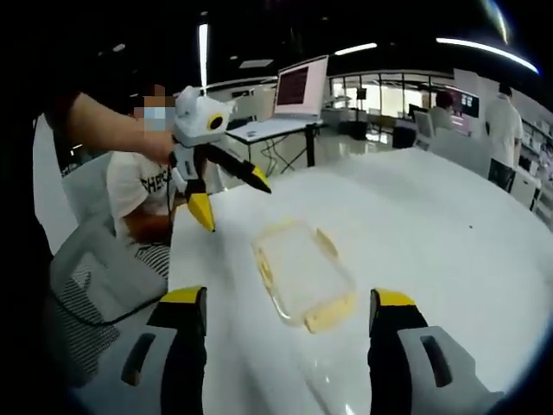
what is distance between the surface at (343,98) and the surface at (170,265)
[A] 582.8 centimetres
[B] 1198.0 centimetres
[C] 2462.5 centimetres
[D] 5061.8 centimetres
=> [A] 582.8 centimetres
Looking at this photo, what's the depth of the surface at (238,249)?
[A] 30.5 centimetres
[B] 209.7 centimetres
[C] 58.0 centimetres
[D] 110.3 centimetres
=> [A] 30.5 centimetres
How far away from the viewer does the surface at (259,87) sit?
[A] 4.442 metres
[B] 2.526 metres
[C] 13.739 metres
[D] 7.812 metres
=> [A] 4.442 metres
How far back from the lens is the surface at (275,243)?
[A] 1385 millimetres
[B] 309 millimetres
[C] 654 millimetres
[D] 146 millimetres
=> [B] 309 millimetres
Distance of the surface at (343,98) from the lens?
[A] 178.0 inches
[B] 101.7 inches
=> [A] 178.0 inches
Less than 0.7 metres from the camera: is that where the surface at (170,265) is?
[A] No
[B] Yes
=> [B] Yes
